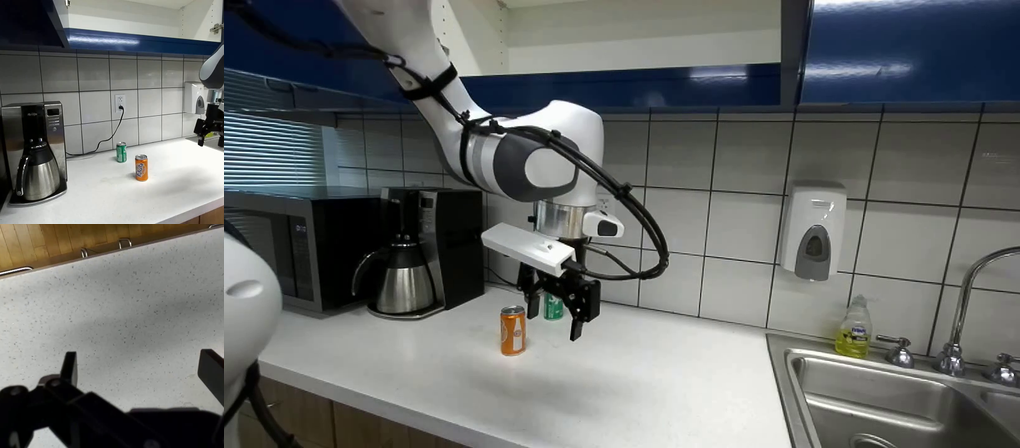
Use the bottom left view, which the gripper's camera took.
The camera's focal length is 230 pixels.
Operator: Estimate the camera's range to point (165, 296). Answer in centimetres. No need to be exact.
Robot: Somewhere near 34 cm.
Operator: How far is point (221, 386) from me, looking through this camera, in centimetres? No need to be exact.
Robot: Estimated at 14 cm.
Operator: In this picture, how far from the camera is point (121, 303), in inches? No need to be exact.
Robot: 13 in, roughly.
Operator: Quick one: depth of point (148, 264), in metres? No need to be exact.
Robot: That's 0.32 m.
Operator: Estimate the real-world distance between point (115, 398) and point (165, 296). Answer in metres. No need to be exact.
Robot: 0.19 m
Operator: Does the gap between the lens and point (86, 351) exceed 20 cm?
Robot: Yes.
